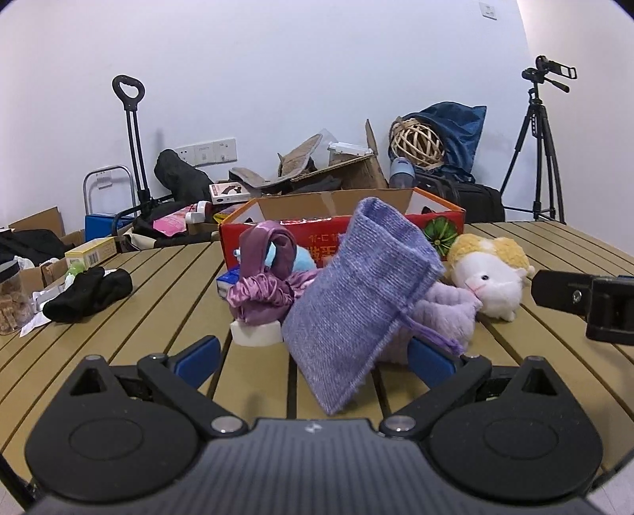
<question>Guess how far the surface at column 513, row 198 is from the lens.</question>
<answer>1.137 m</answer>
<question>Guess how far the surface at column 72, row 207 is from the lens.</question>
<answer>1.066 m</answer>
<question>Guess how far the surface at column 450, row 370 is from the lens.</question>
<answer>0.095 m</answer>
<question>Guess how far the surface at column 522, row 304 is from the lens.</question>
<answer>0.261 m</answer>
